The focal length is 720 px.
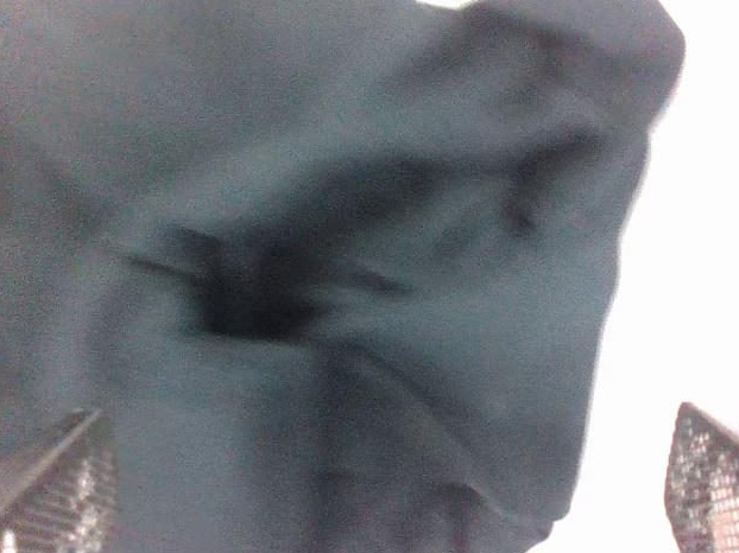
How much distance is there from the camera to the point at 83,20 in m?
0.25

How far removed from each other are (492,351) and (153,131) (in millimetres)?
149

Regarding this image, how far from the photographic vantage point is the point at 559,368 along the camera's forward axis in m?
0.28

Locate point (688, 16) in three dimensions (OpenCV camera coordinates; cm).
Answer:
(11.8, -9.7, 27.1)

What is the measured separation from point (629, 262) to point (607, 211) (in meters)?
0.02

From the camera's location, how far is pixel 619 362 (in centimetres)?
29.0

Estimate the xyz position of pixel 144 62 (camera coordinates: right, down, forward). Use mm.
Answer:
(-80, -76, 259)

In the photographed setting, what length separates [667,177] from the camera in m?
0.28

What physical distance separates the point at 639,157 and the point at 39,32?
0.22 m

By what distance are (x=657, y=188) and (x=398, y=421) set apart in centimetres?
13.4

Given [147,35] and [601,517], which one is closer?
[147,35]

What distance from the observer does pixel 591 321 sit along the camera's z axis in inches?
11.07

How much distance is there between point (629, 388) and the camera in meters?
0.29

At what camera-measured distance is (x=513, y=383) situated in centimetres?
27.9

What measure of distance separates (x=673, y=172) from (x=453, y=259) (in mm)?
91

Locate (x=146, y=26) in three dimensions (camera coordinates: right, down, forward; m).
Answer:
(-0.078, -0.088, 0.256)

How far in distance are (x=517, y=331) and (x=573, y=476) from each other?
66 millimetres

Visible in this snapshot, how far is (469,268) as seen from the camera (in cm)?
27.5

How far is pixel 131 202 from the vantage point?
10.20 inches
